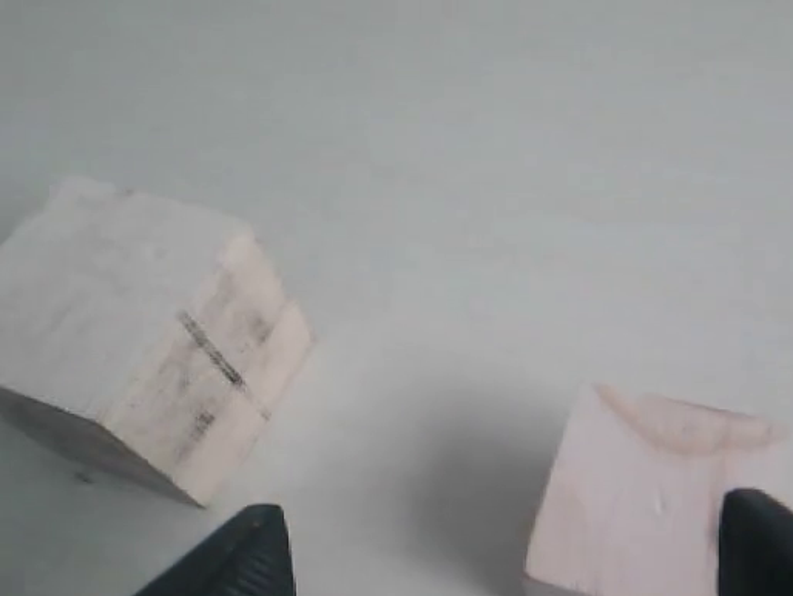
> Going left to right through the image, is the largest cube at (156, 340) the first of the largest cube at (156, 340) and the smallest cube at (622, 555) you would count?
yes
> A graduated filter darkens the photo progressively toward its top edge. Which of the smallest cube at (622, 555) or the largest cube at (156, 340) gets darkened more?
the largest cube
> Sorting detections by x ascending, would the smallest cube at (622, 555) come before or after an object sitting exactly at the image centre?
after
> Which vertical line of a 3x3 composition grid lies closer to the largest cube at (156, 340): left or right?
left
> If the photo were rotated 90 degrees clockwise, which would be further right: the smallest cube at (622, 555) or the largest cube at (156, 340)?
the largest cube
